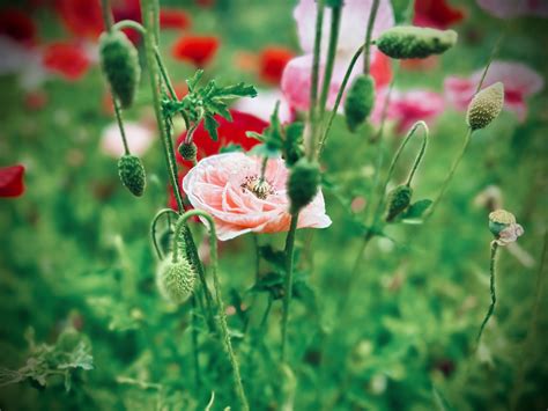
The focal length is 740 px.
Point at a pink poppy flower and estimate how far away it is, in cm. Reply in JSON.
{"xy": [242, 198], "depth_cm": 32.6}
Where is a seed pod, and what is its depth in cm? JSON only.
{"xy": [415, 42], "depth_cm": 27.6}
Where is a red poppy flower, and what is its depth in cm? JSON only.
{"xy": [223, 140], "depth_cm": 39.4}
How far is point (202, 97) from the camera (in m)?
0.319
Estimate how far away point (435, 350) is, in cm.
54.2
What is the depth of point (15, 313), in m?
0.563
